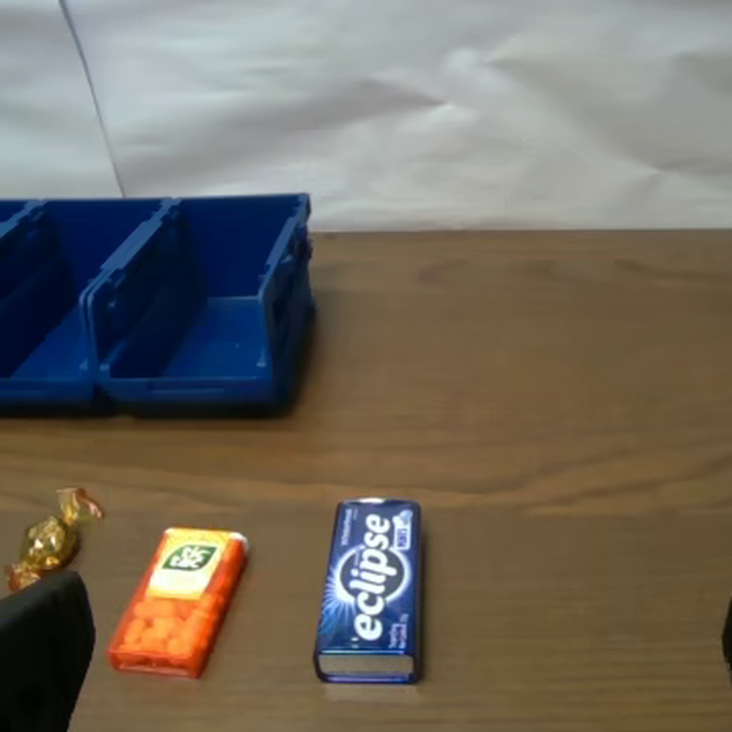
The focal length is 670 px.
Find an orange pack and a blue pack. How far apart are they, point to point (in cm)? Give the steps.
Orange pack: at (167, 629), depth ≈ 26.4 cm
Blue pack: at (367, 643), depth ≈ 24.9 cm
Gap in the image plane ≈ 8.0 cm
Depth gap = 26.4 − 24.9 = 1.5 cm
Total distance = √(gap in the image plane² + depth gap²) = √(8.0² + 1.5²) = 8.1 cm
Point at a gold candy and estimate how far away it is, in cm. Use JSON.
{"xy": [49, 541], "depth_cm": 30.7}
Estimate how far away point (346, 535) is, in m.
0.289
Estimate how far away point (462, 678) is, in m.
0.260
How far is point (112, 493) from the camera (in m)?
0.347
